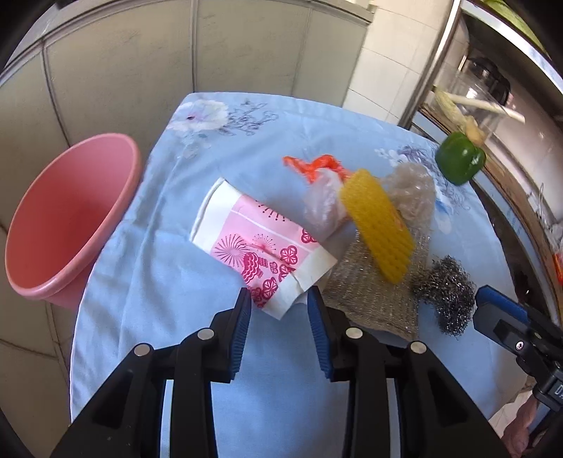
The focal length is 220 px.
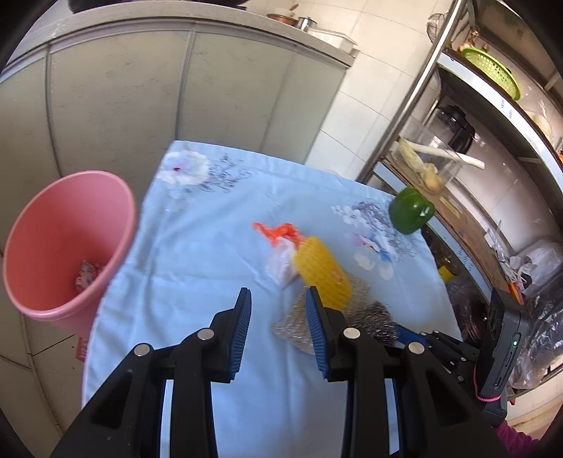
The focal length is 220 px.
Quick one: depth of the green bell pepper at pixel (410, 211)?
35 cm
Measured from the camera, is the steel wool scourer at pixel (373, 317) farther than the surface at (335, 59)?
no
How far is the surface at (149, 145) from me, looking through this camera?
53 cm
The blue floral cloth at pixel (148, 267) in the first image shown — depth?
13 cm
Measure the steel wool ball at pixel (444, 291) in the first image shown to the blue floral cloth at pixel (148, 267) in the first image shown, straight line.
22 cm
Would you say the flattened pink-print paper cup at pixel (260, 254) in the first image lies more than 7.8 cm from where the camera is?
yes
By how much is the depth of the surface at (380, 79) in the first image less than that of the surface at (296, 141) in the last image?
31 cm
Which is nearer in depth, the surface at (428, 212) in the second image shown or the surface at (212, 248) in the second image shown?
the surface at (212, 248) in the second image shown
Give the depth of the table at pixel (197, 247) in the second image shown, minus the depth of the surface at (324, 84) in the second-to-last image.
-54 cm
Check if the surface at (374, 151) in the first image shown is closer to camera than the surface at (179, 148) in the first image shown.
no
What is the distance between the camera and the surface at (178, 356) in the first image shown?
6 cm
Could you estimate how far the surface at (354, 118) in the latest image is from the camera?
90 cm
